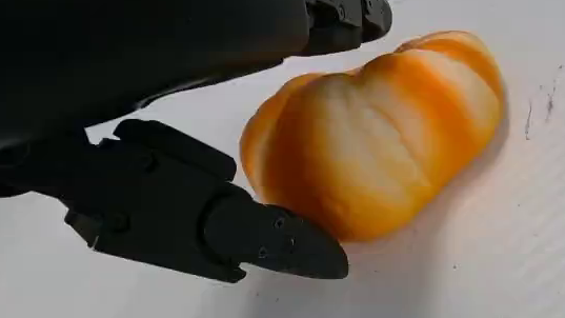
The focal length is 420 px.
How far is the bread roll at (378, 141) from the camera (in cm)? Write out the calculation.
Physical span ≈ 5.8 cm
Endpoints: (355, 69), (405, 224)
Span in pixels = √((405 − 355)² + (224 − 69)²) = 163 px
Depth = focal length × physical span ÷ span in pixels = 420 × 5.8 ÷ 163 = 14.9 cm
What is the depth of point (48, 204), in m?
0.367
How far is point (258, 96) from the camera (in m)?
0.297
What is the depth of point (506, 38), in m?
0.202
